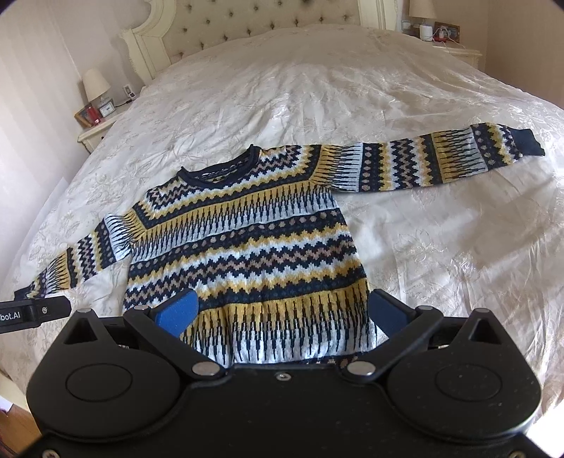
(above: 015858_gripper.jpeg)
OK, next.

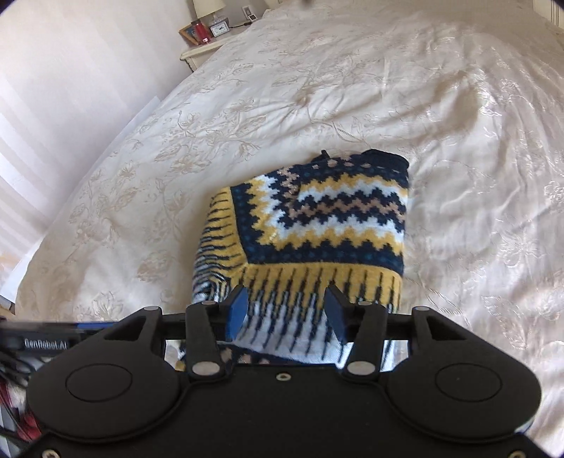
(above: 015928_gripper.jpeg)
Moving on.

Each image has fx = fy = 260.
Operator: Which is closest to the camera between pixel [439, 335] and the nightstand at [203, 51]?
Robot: pixel [439, 335]
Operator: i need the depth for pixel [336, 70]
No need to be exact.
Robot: around 460 millimeters
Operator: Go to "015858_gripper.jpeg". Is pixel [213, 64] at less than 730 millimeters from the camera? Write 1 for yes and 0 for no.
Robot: 0
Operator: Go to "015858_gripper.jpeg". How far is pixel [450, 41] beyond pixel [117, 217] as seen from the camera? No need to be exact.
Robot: around 707 millimeters
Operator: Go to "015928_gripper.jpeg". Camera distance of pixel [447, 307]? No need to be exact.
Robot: around 191 millimeters
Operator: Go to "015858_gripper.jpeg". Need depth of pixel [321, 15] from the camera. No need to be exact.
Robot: around 1241 millimeters
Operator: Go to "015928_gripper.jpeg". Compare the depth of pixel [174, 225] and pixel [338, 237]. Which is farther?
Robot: pixel [174, 225]
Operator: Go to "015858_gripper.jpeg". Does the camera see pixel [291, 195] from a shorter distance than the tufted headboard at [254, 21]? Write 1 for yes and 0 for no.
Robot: 1
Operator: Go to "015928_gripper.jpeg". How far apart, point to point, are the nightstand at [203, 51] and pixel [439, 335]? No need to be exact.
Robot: around 1702 millimeters
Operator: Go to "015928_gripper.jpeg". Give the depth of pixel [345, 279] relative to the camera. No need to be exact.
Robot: around 205 millimeters
